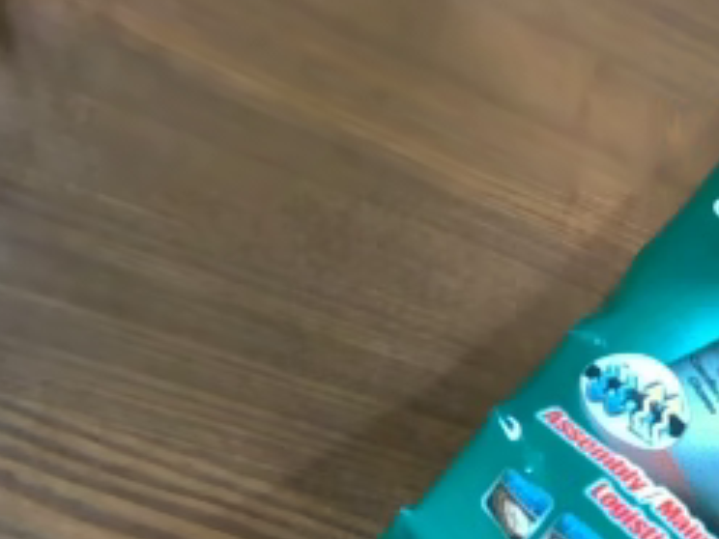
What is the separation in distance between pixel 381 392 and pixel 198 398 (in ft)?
0.17

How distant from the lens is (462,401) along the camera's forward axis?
0.886ft

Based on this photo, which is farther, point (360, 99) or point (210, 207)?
point (360, 99)

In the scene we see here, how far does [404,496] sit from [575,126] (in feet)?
0.56

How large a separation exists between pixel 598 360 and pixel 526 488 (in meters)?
0.05

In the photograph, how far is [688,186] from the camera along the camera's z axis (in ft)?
1.18

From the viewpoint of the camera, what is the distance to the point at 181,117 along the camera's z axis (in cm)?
29.4

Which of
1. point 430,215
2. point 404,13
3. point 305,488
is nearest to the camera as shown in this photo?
point 305,488

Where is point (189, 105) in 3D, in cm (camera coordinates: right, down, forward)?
(-5.0, -4.9, 29.7)

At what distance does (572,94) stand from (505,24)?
39 mm

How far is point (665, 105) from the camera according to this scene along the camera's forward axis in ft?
1.26

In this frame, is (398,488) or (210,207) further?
(210,207)

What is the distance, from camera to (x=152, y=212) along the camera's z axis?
0.891 ft

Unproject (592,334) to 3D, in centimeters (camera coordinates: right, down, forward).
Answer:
(6.8, 1.9, 26.6)

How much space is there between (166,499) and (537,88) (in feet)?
0.70

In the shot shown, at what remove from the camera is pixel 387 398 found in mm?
262

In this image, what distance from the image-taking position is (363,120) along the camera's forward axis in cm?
31.9

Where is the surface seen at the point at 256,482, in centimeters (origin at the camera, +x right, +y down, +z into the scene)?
(-2.5, 5.3, 23.7)

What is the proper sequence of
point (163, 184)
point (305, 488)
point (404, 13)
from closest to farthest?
point (305, 488) < point (163, 184) < point (404, 13)

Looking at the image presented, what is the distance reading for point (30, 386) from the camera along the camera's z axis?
23.3cm

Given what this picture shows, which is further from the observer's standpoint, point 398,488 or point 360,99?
point 360,99

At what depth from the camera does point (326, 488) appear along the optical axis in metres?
0.24

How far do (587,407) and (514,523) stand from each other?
0.04 m
